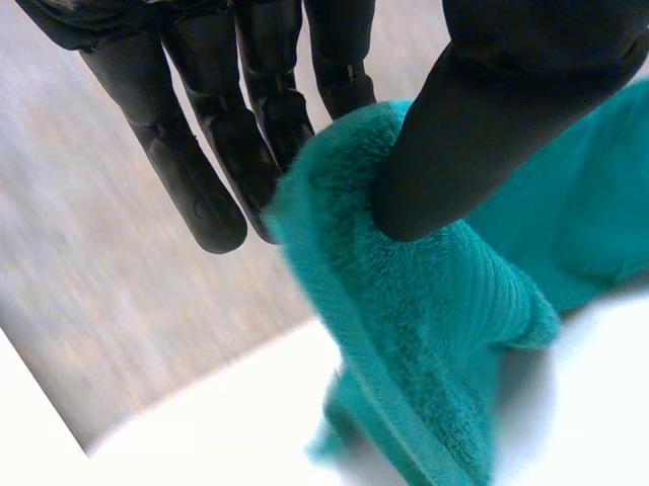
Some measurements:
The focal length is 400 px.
If I'm looking through this camera, how far away is the spot at pixel x=185, y=278? Answer in mm. Tell me briefly.
Answer:
Estimated at 573mm.
How far away from the viewer does the spot at pixel x=99, y=263 sit? Answer in mm. Tell me briefly.
Answer:
Roughly 549mm.
Guess how far the spot at pixel x=88, y=168 is from the lens. Answer in mm. Answer in a sentence.
Answer:
The depth is 540mm.
Along the viewing direction, how far away is the spot at pixel x=20, y=66? Answer in mm. Tell me briefly.
Answer:
517mm or so.
Does the spot at pixel x=256, y=247 fall at a range of less than 1000mm from the camera?
Answer:
yep
